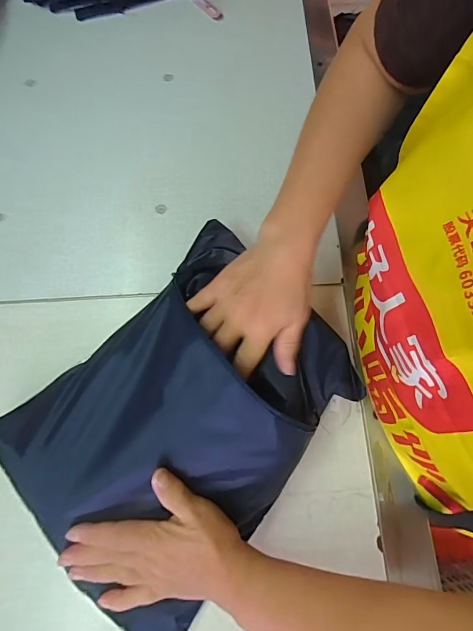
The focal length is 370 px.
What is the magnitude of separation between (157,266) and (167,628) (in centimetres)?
34.7

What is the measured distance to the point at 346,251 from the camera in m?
0.509

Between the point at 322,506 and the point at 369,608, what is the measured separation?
116mm

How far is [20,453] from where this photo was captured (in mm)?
401

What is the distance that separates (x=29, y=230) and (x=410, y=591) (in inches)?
21.77

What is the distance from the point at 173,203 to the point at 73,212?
0.137 m

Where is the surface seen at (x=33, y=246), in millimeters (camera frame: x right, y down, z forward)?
(-266, -101, 505)

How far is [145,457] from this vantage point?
0.363 meters

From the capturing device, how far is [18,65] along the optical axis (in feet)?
1.849

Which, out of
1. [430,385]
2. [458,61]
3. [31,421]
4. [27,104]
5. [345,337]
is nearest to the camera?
[458,61]

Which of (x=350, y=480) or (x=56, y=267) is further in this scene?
(x=56, y=267)

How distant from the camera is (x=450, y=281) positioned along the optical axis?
0.670 feet

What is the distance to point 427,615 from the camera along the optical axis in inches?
11.57

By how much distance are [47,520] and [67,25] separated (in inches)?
28.21

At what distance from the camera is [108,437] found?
0.372m

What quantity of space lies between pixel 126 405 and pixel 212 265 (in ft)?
0.487

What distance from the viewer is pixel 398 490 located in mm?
536

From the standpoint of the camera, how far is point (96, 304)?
0.482 meters

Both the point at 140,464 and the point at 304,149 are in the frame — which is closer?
the point at 304,149

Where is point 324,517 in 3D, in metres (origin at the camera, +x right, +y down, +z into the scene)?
(0.092, 0.193, 0.422)

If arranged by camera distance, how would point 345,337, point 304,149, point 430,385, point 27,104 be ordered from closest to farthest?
point 430,385 < point 304,149 < point 345,337 < point 27,104

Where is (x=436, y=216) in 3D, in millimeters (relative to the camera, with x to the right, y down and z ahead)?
(121, -62, 208)
